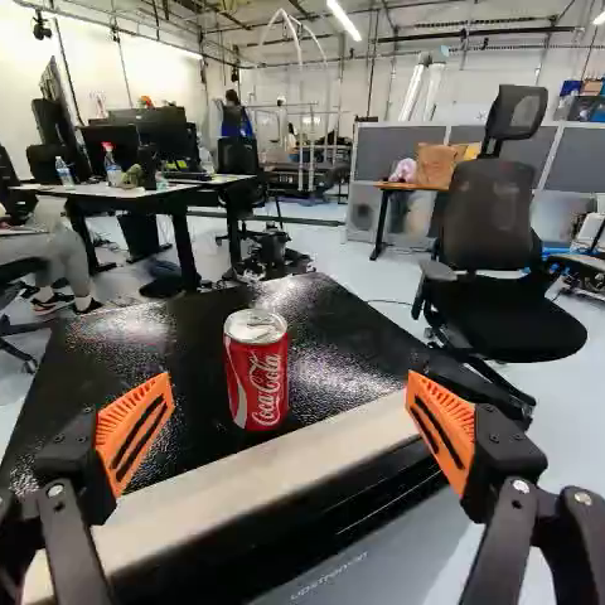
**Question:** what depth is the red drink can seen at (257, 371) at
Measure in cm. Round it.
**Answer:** I'd say 26 centimetres.

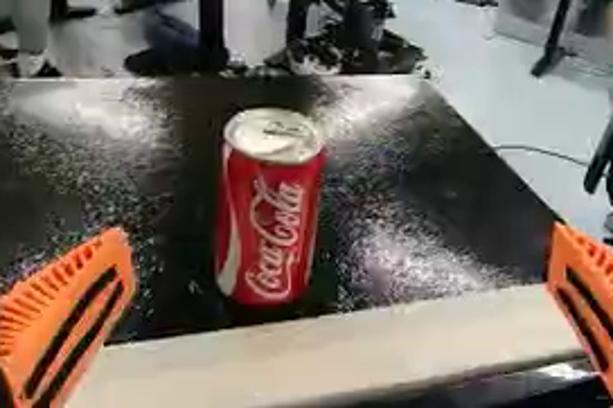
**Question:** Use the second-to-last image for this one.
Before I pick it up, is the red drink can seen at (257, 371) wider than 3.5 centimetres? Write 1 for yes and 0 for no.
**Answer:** 1

